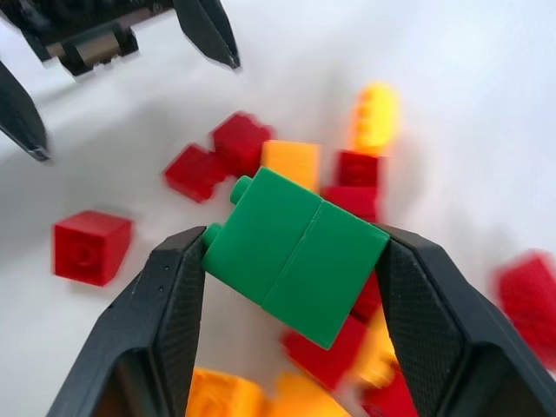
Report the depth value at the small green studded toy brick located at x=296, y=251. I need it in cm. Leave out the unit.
8.9
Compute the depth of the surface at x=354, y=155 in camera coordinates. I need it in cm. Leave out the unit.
18.3
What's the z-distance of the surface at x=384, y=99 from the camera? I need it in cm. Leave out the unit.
20.3
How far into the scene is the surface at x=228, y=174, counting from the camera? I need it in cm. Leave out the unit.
19.6
